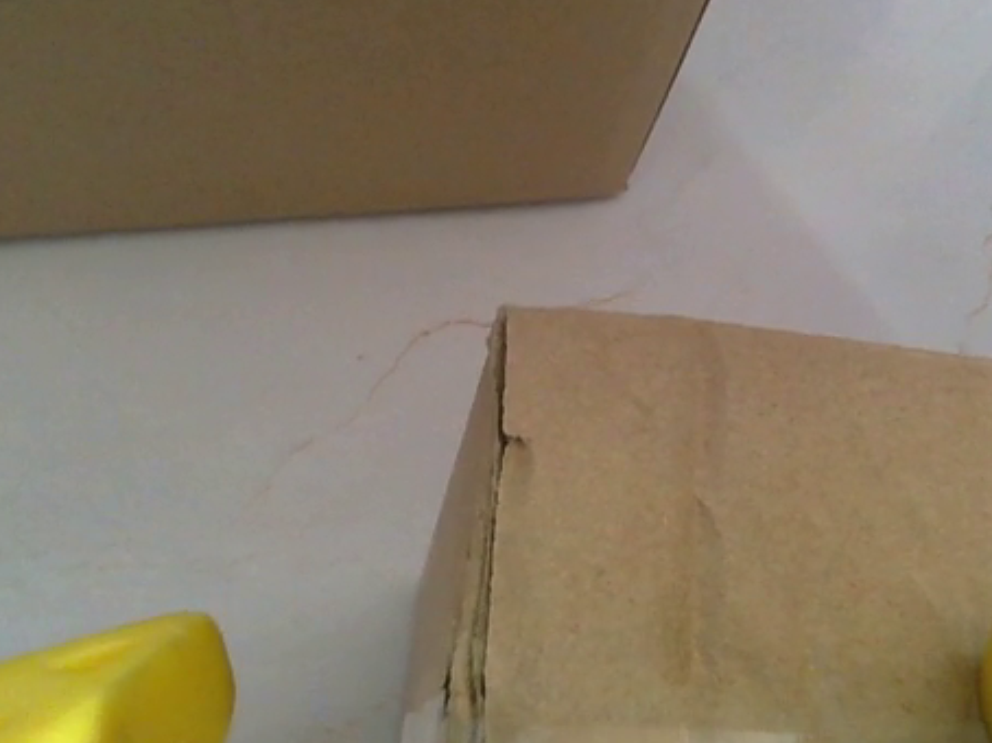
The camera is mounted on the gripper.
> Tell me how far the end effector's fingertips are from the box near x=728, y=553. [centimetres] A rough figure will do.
I'd put it at 2 cm.
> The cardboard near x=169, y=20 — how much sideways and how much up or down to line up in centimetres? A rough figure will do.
10 cm to the left and 5 cm up should do it.
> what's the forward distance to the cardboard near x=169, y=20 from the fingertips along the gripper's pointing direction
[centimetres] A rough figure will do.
Around 13 cm forward.
